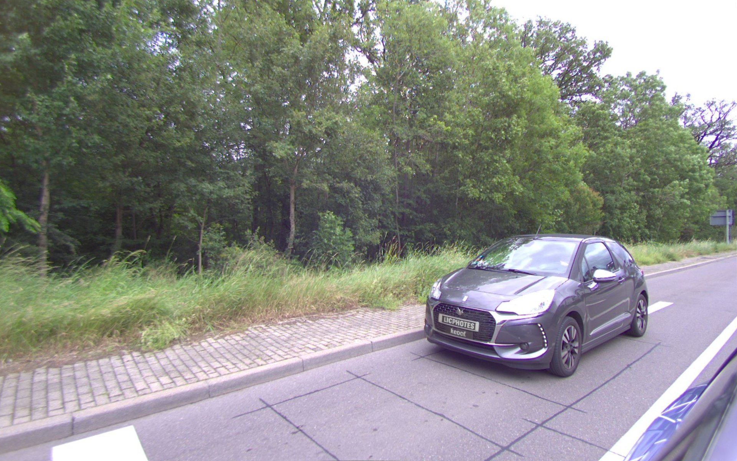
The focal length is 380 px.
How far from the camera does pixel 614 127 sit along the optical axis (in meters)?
28.9

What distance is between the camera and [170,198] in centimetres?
1052

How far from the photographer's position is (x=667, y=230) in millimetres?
35676

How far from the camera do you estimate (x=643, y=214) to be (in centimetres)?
2994

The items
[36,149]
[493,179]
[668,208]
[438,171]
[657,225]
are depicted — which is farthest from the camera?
[668,208]

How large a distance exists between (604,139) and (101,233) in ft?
105

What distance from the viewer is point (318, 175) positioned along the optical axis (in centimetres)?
1150

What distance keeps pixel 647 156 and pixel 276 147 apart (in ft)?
113

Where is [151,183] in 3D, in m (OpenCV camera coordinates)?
(-5.23, -1.09, 9.13)

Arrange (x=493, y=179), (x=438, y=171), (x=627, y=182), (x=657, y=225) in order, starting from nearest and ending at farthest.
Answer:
(x=493, y=179) → (x=438, y=171) → (x=627, y=182) → (x=657, y=225)

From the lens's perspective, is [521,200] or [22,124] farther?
[521,200]

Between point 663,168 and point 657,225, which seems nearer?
point 663,168

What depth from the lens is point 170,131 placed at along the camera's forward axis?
8.66m

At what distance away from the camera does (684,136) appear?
3368 cm

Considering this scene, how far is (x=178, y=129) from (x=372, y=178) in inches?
241

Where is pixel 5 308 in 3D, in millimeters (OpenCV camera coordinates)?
(-4509, 934, 4703)

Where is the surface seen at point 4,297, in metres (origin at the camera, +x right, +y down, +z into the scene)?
(-4.01, 0.72, 4.17)

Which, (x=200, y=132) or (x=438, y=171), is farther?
(x=438, y=171)

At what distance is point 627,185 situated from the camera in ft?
97.9

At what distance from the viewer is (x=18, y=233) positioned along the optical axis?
24.8ft

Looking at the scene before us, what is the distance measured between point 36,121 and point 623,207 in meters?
36.7

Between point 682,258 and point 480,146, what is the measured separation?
1212 cm

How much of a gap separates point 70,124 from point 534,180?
68.1 feet
